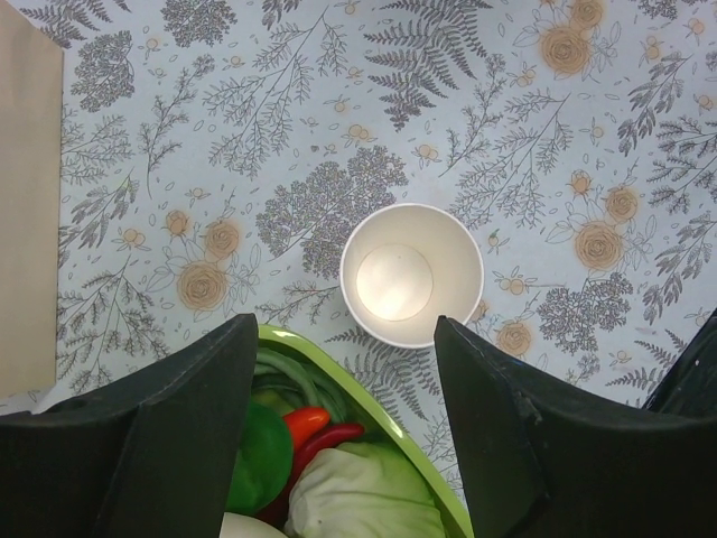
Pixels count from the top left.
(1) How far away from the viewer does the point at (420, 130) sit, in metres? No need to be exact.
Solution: The camera is 0.37m from the point at (420, 130).
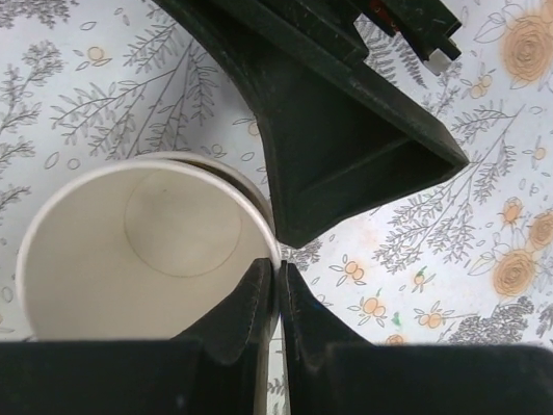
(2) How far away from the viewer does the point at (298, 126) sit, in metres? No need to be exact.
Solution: The camera is 0.12m from the point at (298, 126).
